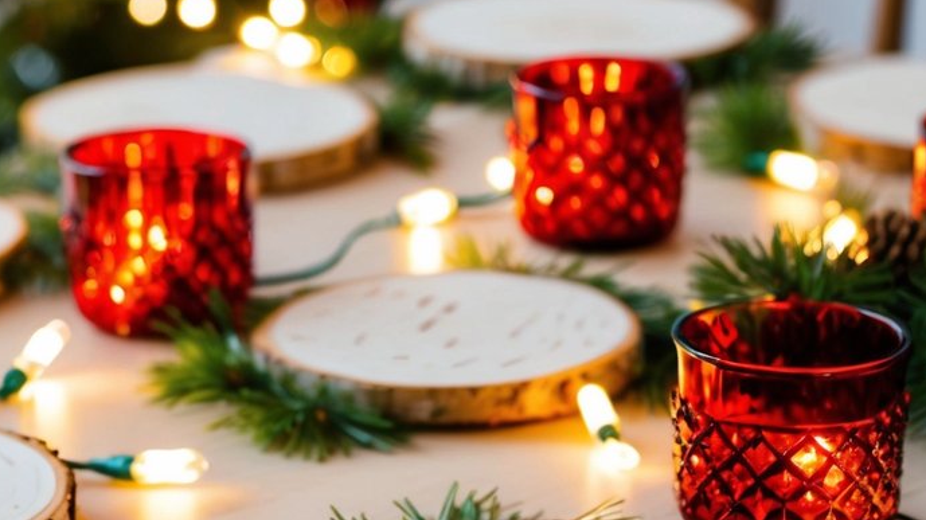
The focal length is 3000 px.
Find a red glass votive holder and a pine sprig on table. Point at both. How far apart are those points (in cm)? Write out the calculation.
Red glass votive holder: at (789, 421), depth ≈ 95.5 cm
Pine sprig on table: at (266, 398), depth ≈ 102.2 cm
Offset in the image plane ≈ 17.1 cm
Depth offset = 102.2 − 95.5 = 6.7 cm
Total distance = √(offset in the image plane² + depth offset²) = √(17.1² + 6.7²) = 18.4 cm
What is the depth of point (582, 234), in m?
1.172
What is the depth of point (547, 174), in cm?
116.3
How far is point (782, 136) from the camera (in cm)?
128.7
